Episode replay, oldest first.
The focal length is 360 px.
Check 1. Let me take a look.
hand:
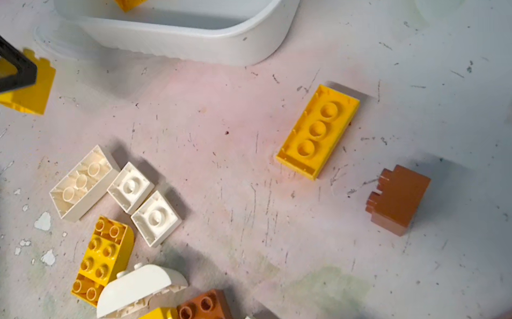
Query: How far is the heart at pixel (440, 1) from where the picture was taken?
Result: Depth: 31.3 centimeters.
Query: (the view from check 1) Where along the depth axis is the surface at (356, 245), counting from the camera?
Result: That's 26.9 centimeters.
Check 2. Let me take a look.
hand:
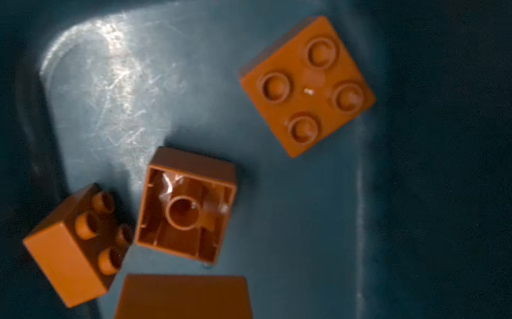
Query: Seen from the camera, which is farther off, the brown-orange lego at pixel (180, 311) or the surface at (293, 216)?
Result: It would be the surface at (293, 216).
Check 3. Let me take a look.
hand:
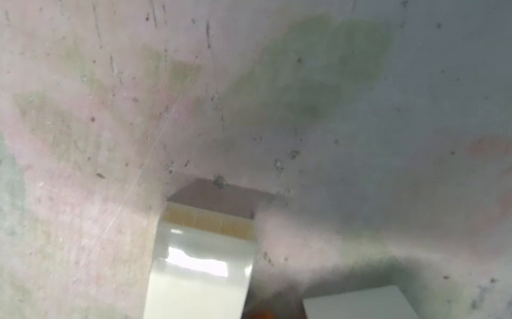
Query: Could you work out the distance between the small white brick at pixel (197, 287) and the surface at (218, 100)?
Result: Just about 5.6 centimeters.
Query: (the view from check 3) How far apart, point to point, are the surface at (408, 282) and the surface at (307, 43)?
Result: Roughly 8.4 centimeters in a straight line.
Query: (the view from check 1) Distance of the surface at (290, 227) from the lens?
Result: Close to 28.1 centimeters.
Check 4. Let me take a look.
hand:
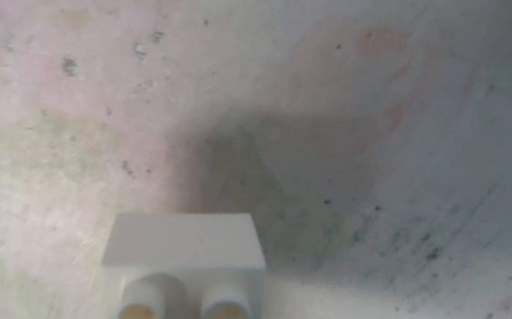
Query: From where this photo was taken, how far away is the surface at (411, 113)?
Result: It's roughly 10.9 centimeters from the lens.
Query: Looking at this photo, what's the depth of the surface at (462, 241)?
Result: 12.4 centimeters, roughly.
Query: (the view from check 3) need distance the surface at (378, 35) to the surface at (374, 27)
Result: Somewhere around 0.2 centimeters.
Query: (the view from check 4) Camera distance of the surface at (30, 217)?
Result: 10.3 centimeters or so.
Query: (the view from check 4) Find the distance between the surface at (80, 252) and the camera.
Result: About 10.9 centimeters from the camera.
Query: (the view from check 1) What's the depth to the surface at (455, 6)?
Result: The depth is 30.9 centimeters.
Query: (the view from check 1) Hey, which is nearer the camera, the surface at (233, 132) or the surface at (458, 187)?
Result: The surface at (458, 187) is the nearer one.
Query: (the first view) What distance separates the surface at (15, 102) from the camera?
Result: 25.3 centimeters, roughly.
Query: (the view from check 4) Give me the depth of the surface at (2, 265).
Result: Close to 10.6 centimeters.
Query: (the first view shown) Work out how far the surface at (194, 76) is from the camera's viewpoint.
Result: Its depth is about 34.3 centimeters.
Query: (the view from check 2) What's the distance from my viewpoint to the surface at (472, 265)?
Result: About 11.3 centimeters from the camera.
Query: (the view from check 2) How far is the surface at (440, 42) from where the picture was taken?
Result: Roughly 10.6 centimeters.
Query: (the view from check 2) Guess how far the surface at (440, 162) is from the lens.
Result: The depth is 11.9 centimeters.
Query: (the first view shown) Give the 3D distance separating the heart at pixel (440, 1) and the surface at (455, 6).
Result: It's about 1.1 centimeters.
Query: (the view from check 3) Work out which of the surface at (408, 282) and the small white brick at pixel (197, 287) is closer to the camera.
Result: The small white brick at pixel (197, 287) is nearer.
